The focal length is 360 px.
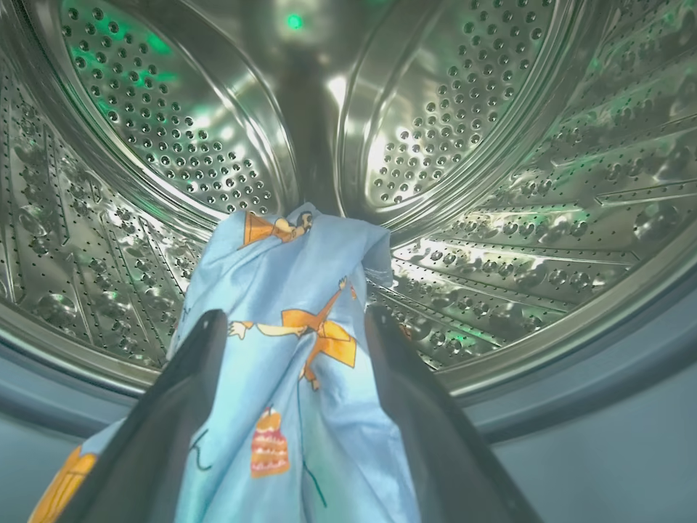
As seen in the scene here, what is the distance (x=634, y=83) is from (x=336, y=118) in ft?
0.67

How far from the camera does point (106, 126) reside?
0.27 meters

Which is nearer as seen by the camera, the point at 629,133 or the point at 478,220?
the point at 629,133

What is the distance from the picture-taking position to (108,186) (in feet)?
0.91

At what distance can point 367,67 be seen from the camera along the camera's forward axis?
0.29m

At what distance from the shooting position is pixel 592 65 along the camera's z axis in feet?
0.85

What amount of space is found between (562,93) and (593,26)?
0.04m

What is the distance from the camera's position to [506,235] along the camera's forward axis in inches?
11.67

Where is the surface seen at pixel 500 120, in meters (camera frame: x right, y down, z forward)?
(0.126, -0.118, 0.312)

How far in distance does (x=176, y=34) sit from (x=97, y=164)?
12.3cm

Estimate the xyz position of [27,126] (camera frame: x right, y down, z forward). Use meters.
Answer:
(-0.228, -0.097, 0.221)

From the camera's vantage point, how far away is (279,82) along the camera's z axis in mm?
289

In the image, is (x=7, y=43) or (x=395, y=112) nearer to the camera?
(x=7, y=43)

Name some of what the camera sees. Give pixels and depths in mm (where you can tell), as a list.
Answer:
- drum (168,145): 299 mm
- clothes (287,253)
- garment (290,391)

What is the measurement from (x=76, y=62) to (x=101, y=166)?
0.08 m

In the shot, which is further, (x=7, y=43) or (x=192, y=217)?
(x=192, y=217)

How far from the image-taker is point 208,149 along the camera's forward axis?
30.9 centimetres

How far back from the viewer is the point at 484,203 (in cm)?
32.5
